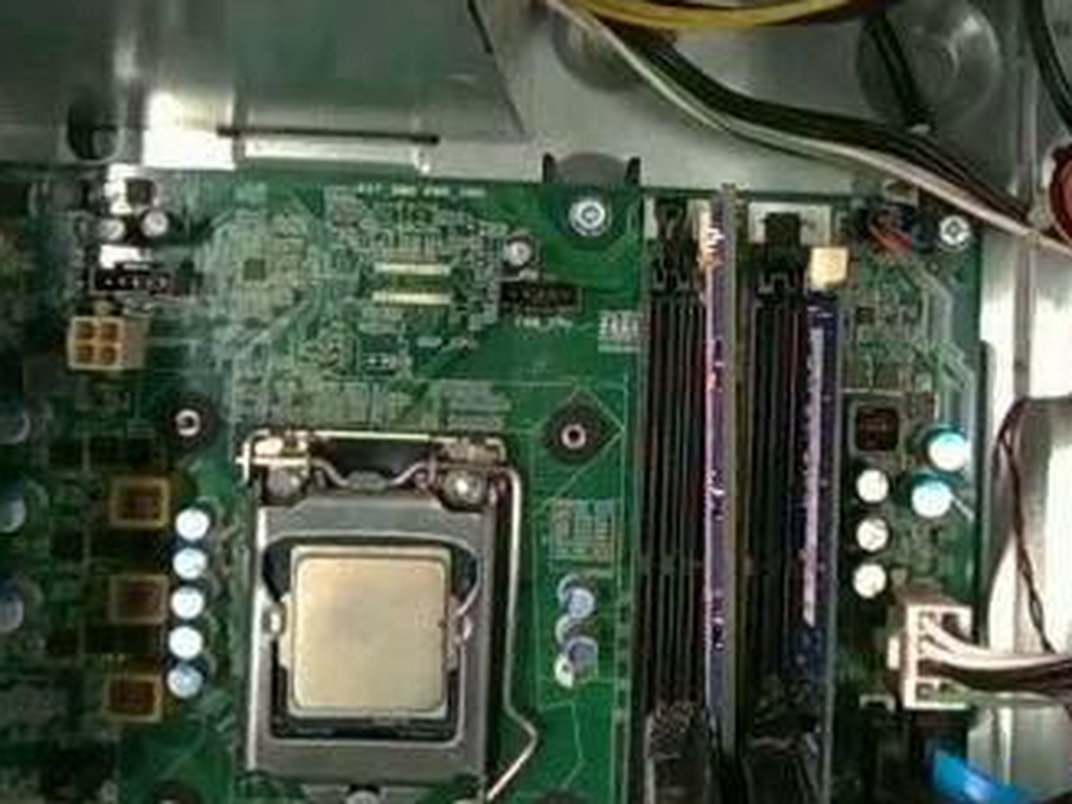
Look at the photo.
Is the width of the CPU socket shorter than 1.4 in? Format: JSON

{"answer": false}

what move in the camera's directions, left/right, up/down and forward/back, gets the CPU socket near (384, 531) to where the motherboard near (263, 537) is? I need it in inches. Use signs: + is left and down and forward. Format: JSON

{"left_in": 0.9, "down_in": 0.0, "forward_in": -0.1}

